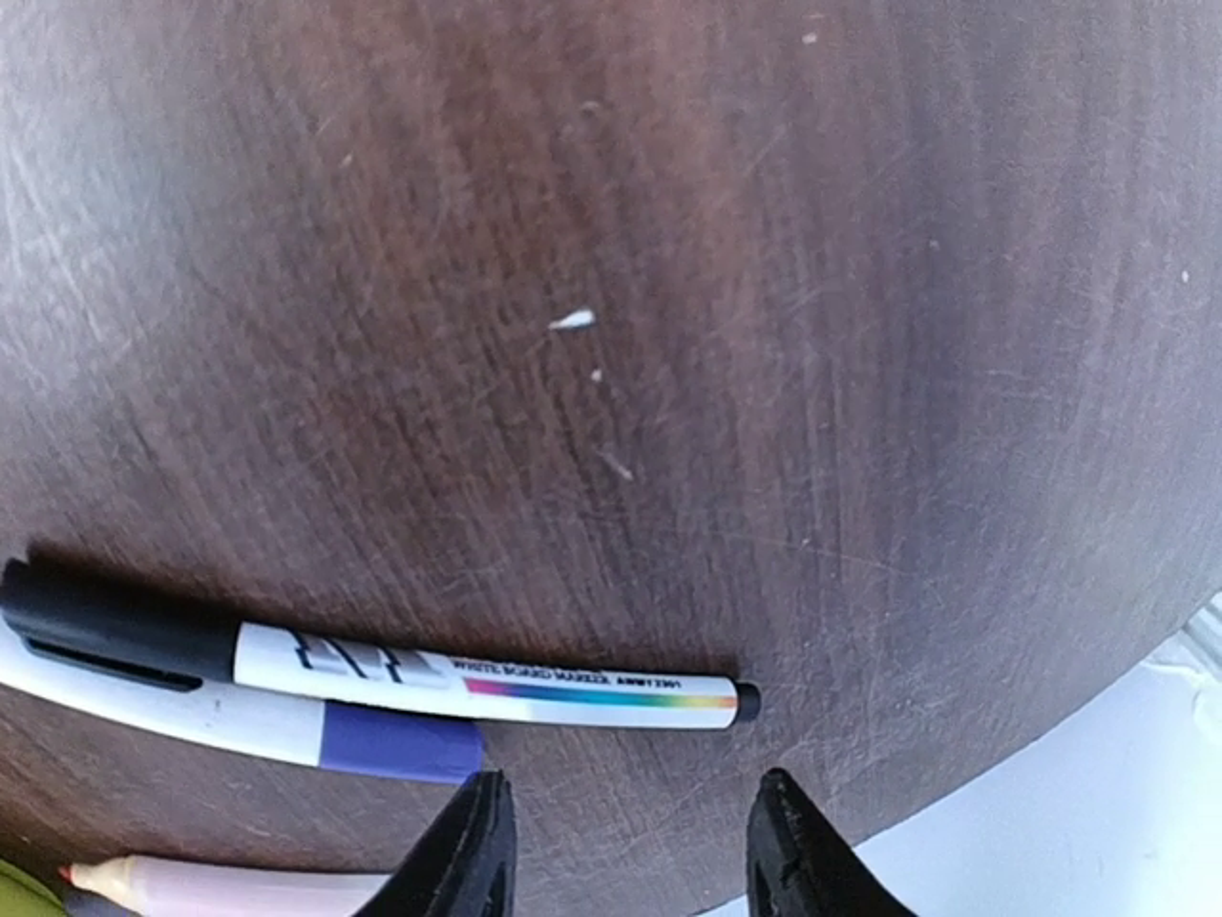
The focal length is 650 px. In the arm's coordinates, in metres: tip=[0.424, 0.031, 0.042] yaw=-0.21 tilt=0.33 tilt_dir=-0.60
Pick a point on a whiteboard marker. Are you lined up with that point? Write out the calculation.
Whiteboard marker: pixel (487, 682)
Spot straight below the gripper: (593, 703)
Error right in the picture ≈ -0.017 m
Error up in the picture ≈ 0.010 m
Picture right, in the arm's axes = (cos(yaw), sin(yaw)) = (cos(-0.21), sin(-0.21)) = (0.978, -0.208)
Picture up, in the arm's axes = (-sin(yaw), cos(yaw)) = (0.208, 0.978)
Move = error right × picture right + error up × picture up = -0.017 × (0.978, -0.208) + 0.010 × (0.208, 0.978) = (-0.015, 0.013) m
Target = tip + move = (0.424, 0.031) + (-0.015, 0.013) = (0.409, 0.044) m
Length of the move = √((-0.015)² + 0.013²) = 0.01985 m
Lined up (within 0.02 m)? 0.01985 < 0.02, so yes
